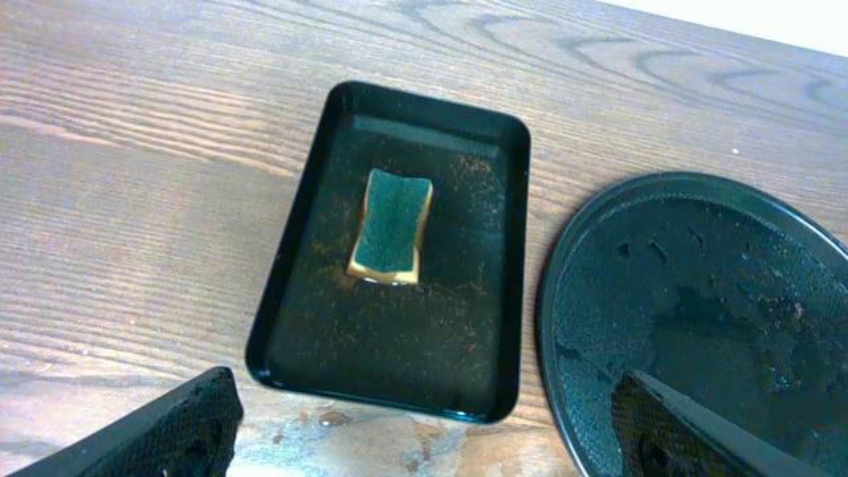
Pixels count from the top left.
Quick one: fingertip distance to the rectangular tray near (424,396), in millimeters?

approx 239 millimeters

